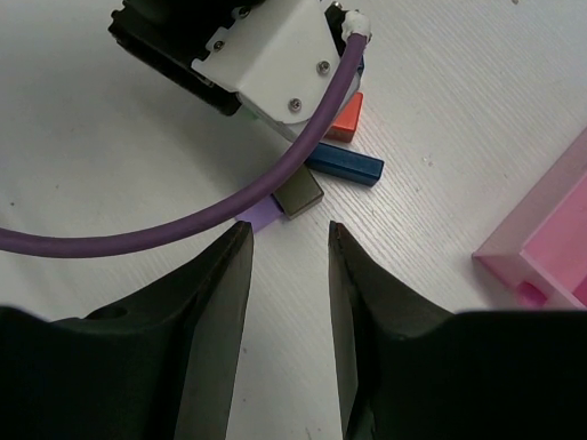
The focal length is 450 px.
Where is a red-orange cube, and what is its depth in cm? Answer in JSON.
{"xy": [343, 132], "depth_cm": 31.9}
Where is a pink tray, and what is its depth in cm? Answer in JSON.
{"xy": [586, 242], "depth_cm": 33.0}
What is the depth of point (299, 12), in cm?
18.3
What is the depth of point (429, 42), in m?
0.36
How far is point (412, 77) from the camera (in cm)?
35.2
